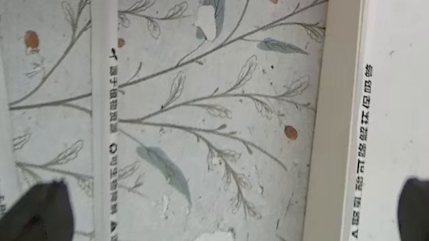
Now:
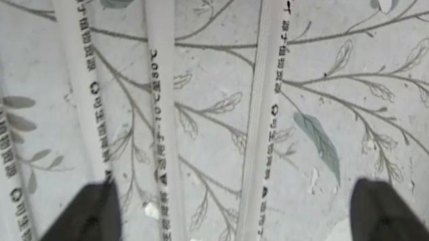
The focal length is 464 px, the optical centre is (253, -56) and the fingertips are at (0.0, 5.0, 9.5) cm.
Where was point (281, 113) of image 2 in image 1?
[121, 151]
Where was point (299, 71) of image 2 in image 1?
[136, 108]
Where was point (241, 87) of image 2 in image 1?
[81, 135]
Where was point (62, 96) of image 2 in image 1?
out of view
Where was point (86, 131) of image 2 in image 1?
out of view
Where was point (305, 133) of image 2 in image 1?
[150, 164]
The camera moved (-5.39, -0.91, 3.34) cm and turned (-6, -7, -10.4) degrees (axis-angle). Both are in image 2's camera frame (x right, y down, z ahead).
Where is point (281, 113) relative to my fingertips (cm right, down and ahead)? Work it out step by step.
In image 1: (121, 151)
Lens distortion: small
Without the rotation = (121, 151) rotated by (6, 7, 10.4) degrees = (156, 70)
Parallax in x = 156 - 281 = -125 px
Pixels from centre = 156 - 253 = -97 px
Depth = (focal length × move right - pixels from centre × move ahead) / parallax = (464 × (-5.39) - (-97) × 3.34) / (-125) = (-2500.96 - (-323.98)) / (-125) = -2176.98 / (-125) = 17.4 cm
Right of the camera ≈ 1.0 cm
Down from the camera ≈ 6.0 cm
Offset = (right, down, depth) - fingertips = (1.0, 6.0, 17.4) - (0.0, 5.0, 9.5) = (1.0, 1.0, 7.9) cm
Is that point where the fingertips would close? no
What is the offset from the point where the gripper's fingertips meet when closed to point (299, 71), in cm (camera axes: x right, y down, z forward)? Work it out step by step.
In image 1: (136, 108)
Lens distortion: small
Without the rotation = (136, 108) rotated by (6, 7, 10.4) degrees = (175, 35)
Parallax in x = 175 - 299 = -124 px
Pixels from centre = 175 - 253 = -78 px
Depth = (focal length × move right - pixels from centre × move ahead) / parallax = (464 × (-5.39) - (-78) × 3.34) / (-124) = (-2500.96 - (-260.52)) / (-124) = -2240.44 / (-124) = 18.1 cm
Right of the camera ≈ 1.8 cm
Down from the camera ≈ 4.6 cm
Offset = (right, down, depth) - fingertips = (1.8, 4.6, 18.1) - (0.0, 5.0, 9.5) = (1.8, -0.4, 8.6) cm
Is that point where the fingertips would close? no
